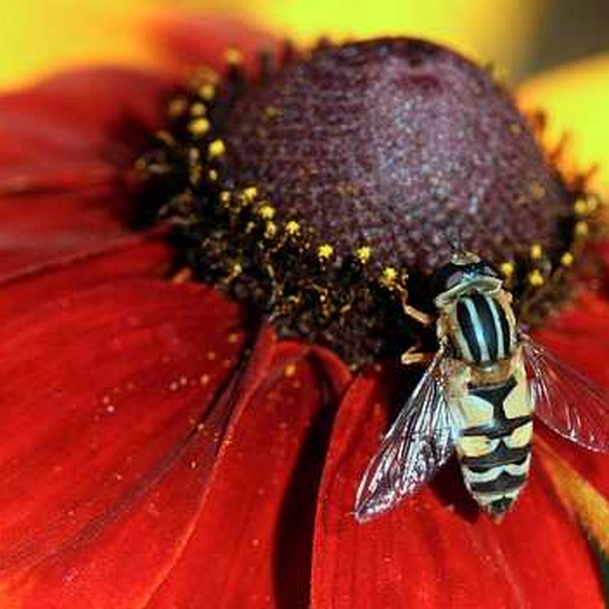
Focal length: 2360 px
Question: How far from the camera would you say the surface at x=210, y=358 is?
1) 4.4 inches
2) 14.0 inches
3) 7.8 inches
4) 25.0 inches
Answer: 1)

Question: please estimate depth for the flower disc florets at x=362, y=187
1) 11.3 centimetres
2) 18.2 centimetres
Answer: 1)

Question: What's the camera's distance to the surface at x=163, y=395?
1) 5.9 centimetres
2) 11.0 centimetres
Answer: 2)

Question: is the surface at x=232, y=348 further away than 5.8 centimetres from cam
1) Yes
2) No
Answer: 1)

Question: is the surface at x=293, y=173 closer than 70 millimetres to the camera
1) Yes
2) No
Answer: 2)

